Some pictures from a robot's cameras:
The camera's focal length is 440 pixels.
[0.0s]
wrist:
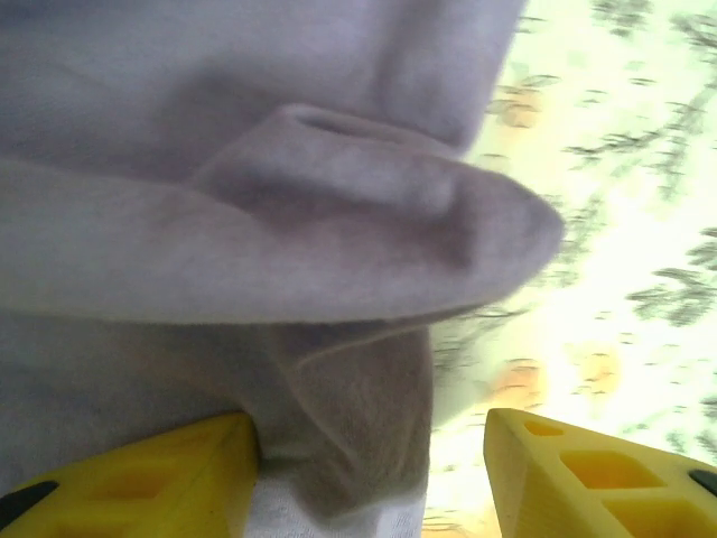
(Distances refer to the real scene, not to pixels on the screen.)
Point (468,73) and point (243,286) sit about six centimetres from each other.
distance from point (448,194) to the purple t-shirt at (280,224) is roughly three centimetres
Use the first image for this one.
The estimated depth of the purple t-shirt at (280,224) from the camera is eight centimetres.
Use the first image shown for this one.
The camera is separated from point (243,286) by seven centimetres.
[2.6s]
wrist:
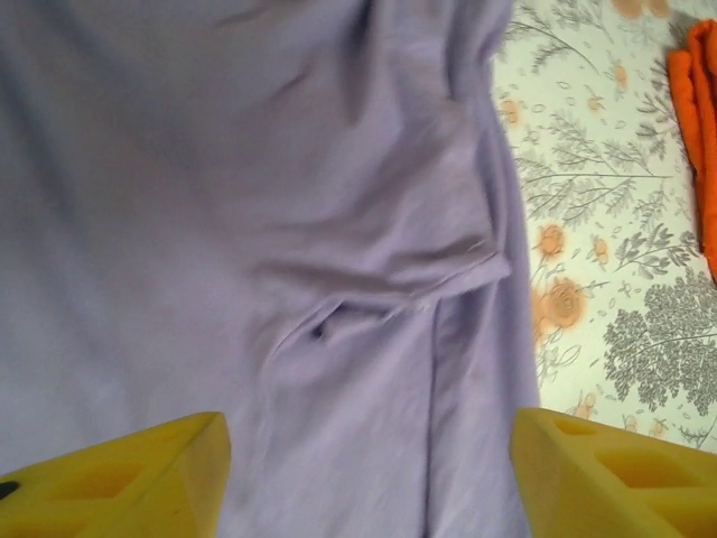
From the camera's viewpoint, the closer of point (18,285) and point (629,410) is point (18,285).
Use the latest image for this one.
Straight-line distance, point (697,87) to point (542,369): twenty-six centimetres.
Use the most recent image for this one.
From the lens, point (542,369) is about twenty-five centimetres away.
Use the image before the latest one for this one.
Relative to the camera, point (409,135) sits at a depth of nine centimetres.
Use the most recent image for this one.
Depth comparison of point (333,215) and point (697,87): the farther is point (697,87).
